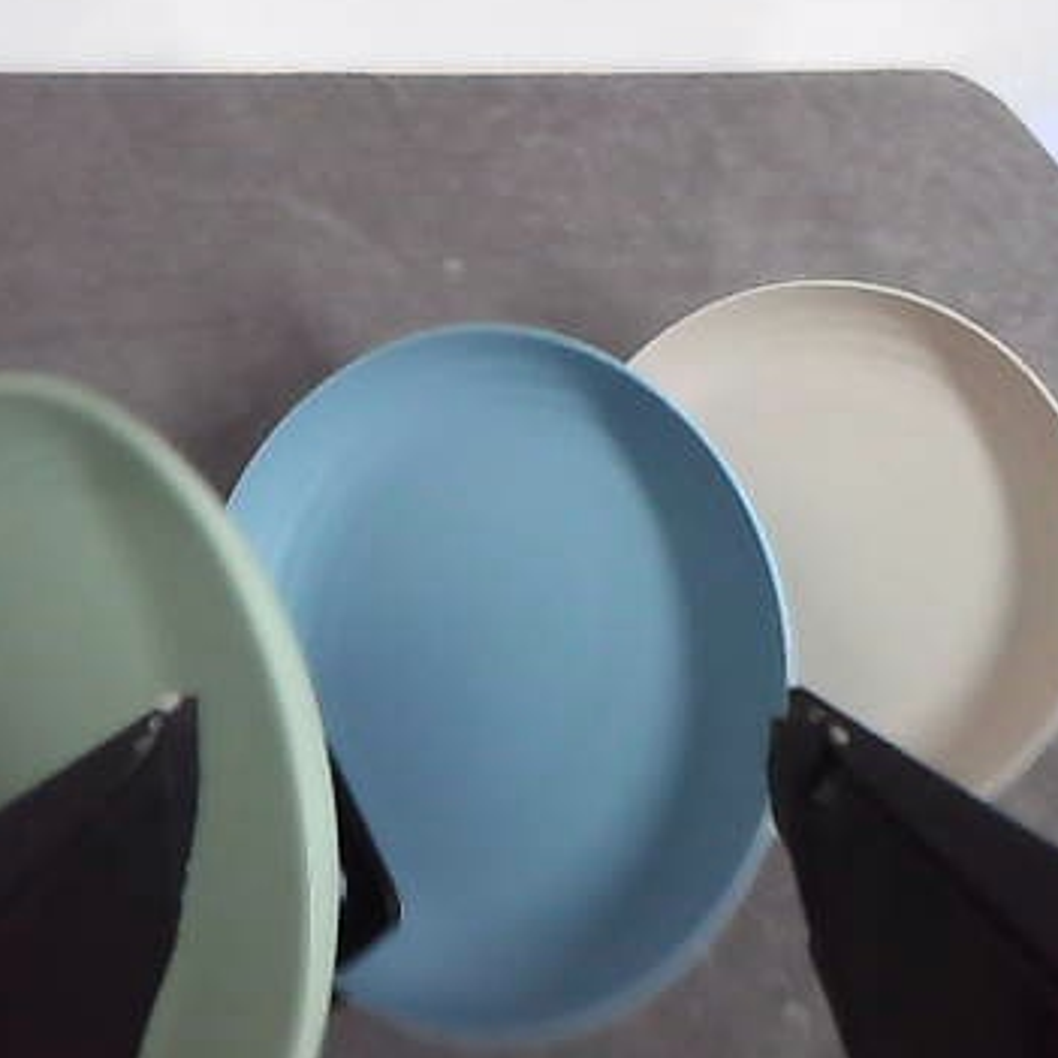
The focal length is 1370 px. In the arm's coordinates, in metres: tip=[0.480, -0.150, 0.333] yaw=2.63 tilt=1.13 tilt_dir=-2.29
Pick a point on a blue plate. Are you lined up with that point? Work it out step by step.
Blue plate: at (513, 676)
Going straight down, the gripper lands: below the image
Offset right in the image ≈ 0.097 m
Offset up in the image ≈ 0.158 m
Image right, in the arm's axes = (cos(yaw), sin(yaw)) = (cos(2.63), sin(2.63)) = (-0.872, 0.490)
Image up, in the arm's axes = (-sin(yaw), cos(yaw)) = (-0.490, -0.872)
Move = offset right × image right + offset up × image up = 0.097 × (-0.872, 0.490) + 0.158 × (-0.490, -0.872) = (-0.162, -0.090) m
Target = tip + move = (0.480, -0.150) + (-0.162, -0.090) = (0.318, -0.240) m
Distance to move = √((-0.162)² + (-0.090)²) = 0.185 m
Lined up (within 0.02 m)? 0.185 ≥ 0.02, so no
